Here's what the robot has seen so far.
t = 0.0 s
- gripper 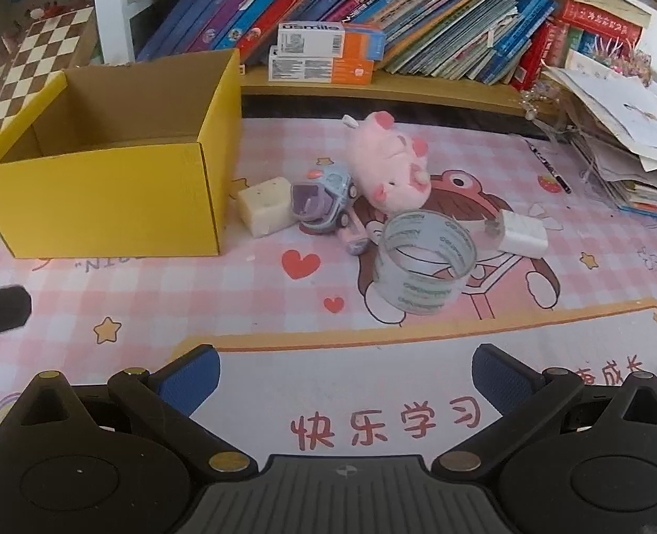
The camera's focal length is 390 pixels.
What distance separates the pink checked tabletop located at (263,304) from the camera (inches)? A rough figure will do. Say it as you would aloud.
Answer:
Twelve inches
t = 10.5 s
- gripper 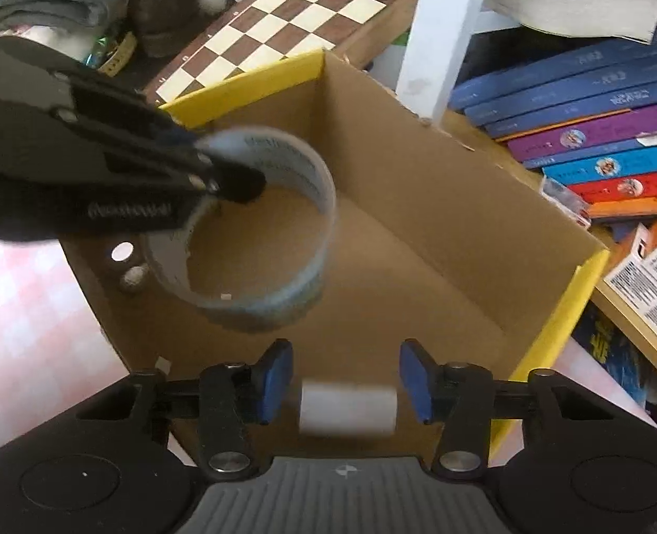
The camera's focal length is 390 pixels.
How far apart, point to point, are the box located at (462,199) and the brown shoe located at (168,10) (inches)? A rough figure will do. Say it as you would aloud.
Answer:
Thirteen inches
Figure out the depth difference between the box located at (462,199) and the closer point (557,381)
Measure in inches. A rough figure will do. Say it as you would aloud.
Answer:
Six inches
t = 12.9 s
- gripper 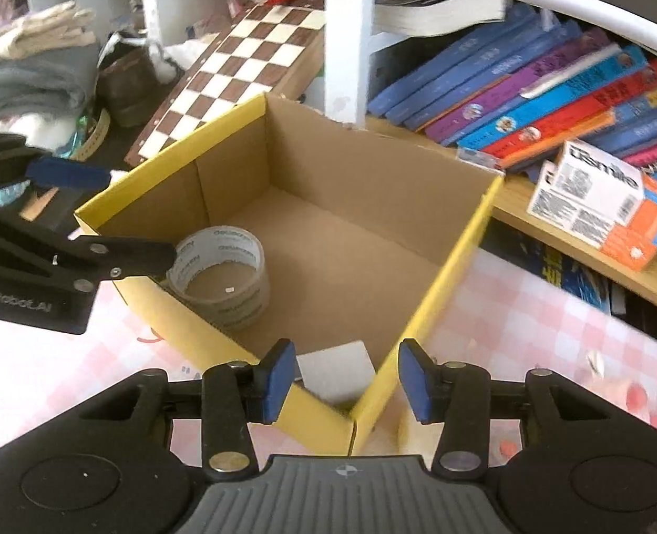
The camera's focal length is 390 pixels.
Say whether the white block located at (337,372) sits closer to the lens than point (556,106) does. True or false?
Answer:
True
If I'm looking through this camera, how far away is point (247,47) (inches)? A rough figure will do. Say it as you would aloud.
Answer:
Sixteen inches
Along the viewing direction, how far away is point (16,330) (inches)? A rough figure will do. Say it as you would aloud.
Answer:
Twelve inches
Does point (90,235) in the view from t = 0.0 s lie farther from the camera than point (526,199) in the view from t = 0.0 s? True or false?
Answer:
False
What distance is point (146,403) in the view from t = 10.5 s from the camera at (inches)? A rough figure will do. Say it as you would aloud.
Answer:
Three inches
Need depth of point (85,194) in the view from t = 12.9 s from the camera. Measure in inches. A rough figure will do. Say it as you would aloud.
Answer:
Sixteen inches
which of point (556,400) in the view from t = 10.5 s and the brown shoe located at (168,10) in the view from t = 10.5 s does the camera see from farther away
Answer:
The brown shoe located at (168,10) in the view from t = 10.5 s
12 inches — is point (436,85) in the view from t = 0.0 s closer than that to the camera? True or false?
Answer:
False
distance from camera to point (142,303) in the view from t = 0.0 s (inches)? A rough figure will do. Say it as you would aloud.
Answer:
Twelve inches
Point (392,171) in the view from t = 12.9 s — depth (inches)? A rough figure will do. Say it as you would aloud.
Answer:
Thirteen inches
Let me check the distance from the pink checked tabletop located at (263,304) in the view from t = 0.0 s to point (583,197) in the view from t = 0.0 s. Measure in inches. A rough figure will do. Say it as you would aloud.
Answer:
Eighteen inches
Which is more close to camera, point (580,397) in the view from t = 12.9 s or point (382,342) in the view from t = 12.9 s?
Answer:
Point (580,397) in the view from t = 12.9 s
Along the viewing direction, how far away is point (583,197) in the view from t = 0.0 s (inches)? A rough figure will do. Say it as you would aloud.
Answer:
Eighteen inches
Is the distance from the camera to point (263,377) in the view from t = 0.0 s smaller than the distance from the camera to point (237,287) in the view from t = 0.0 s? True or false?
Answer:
True
